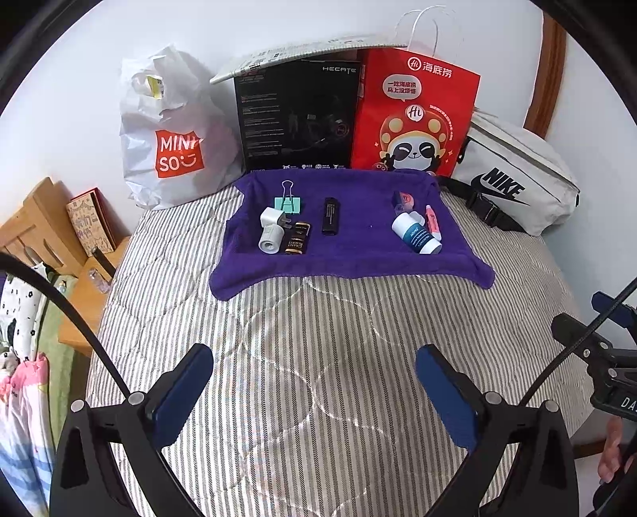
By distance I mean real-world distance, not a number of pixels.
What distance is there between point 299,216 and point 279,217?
47 mm

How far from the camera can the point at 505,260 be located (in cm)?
34.6

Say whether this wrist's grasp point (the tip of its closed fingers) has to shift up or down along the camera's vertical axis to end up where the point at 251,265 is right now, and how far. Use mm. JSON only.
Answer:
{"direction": "up", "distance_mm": 48}

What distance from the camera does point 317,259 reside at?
0.958ft

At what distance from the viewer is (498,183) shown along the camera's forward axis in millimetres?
379

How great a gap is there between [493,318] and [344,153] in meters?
0.389

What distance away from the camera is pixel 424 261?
0.298m

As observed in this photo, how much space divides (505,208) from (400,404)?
0.463m

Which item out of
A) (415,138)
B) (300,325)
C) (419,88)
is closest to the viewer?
(300,325)

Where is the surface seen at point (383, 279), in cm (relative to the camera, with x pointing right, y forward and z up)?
(9.2, 31.8, -0.5)

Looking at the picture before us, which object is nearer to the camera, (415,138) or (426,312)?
(426,312)

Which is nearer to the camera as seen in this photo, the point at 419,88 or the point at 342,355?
the point at 342,355

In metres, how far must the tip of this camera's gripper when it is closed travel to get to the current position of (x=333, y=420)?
0.140

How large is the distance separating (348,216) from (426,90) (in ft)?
0.932

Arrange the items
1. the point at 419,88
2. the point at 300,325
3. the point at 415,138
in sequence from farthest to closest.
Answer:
the point at 415,138, the point at 419,88, the point at 300,325

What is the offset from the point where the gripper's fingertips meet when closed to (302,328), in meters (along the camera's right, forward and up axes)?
(-0.014, 0.147, -0.026)

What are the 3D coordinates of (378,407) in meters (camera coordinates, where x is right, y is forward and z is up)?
(0.066, 0.221, -0.136)

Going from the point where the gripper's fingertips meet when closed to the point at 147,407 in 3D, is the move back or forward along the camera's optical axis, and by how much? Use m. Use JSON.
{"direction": "back", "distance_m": 0.071}

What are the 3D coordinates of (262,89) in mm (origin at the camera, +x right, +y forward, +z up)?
(-86, 310, 309)

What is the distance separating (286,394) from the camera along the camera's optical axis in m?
0.231

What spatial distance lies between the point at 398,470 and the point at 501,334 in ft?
0.761

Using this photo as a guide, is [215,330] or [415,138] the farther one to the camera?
[415,138]

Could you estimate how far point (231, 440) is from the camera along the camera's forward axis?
196mm

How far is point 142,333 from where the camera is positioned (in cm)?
26.3

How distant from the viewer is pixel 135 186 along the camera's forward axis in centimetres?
35.9

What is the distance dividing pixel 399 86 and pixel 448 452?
0.528m

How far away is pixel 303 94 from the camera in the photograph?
32.7 cm
